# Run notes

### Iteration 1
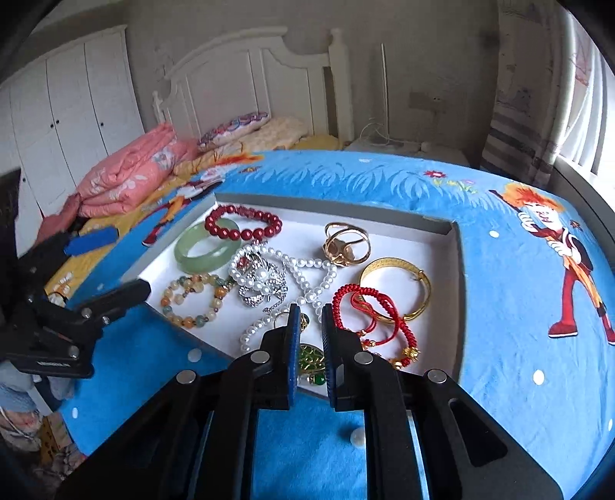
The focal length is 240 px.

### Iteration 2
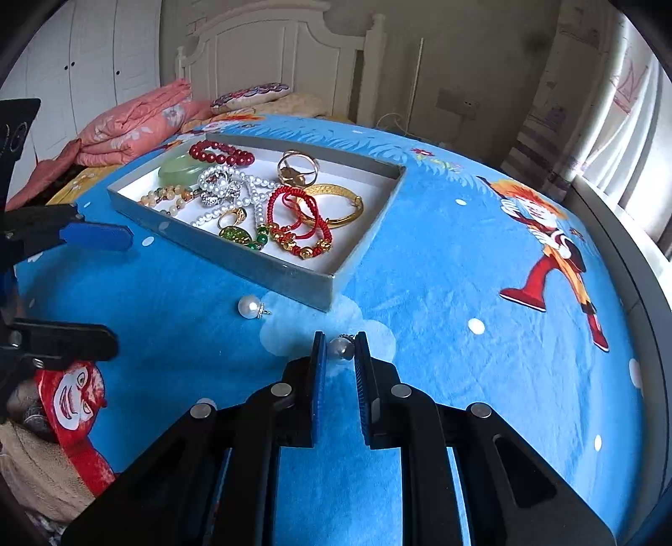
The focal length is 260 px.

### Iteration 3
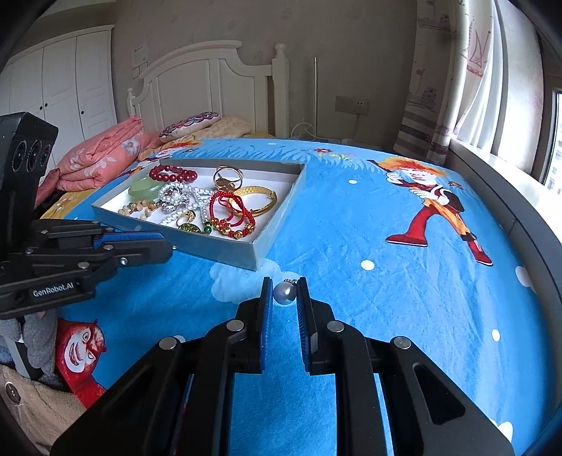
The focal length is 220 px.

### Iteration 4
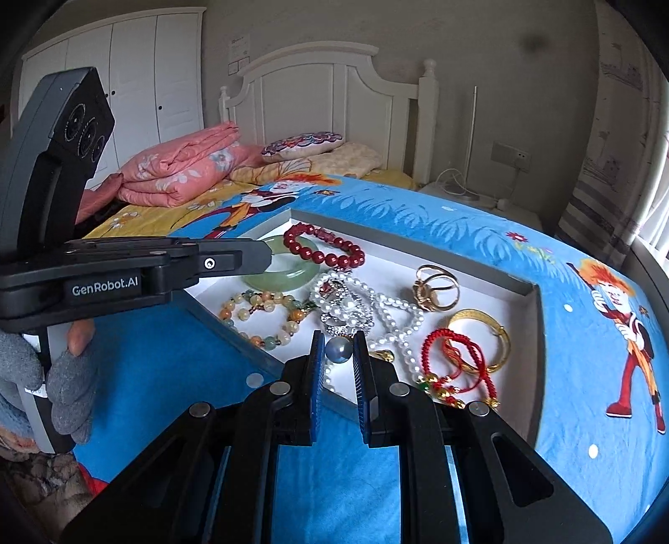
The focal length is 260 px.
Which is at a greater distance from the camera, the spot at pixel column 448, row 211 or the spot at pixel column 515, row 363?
spot at pixel column 448, row 211

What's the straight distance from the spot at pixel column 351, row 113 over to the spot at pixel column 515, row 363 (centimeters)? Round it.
125

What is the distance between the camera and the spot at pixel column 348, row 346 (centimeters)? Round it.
12

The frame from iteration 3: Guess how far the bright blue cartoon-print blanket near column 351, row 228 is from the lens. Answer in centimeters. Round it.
22

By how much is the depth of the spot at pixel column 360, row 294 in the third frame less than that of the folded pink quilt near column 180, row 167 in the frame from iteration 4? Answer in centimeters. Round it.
69

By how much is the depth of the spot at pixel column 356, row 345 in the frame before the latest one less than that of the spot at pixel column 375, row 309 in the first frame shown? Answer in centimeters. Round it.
10

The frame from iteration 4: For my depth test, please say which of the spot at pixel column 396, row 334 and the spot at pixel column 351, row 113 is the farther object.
spot at pixel column 351, row 113

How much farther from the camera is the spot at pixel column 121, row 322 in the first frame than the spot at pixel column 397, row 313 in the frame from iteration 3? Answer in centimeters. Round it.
5

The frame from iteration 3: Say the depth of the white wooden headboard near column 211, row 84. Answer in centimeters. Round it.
110

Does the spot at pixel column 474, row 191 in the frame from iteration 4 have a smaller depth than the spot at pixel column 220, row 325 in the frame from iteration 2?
No

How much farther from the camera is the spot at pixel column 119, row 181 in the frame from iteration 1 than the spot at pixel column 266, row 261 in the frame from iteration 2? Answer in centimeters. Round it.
62

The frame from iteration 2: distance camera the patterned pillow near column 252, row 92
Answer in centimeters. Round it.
84

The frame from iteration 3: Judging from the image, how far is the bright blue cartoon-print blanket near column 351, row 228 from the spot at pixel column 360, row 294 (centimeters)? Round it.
8

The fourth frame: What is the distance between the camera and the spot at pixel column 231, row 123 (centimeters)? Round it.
110

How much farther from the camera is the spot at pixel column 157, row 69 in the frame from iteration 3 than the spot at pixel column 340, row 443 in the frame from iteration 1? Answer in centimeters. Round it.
99

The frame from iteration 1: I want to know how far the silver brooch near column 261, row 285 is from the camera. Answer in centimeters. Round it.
18

